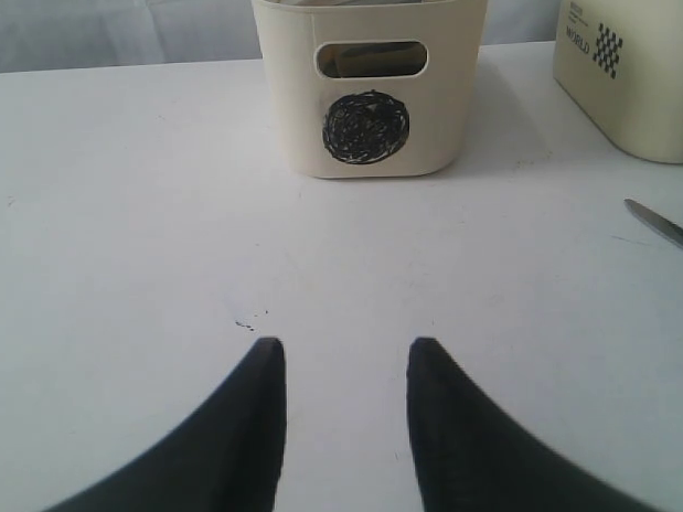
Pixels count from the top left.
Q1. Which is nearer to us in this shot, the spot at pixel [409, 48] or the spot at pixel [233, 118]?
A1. the spot at pixel [409, 48]

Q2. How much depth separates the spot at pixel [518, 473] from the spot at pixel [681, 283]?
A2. 24.7 cm

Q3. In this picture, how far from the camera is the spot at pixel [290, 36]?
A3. 32.8 cm

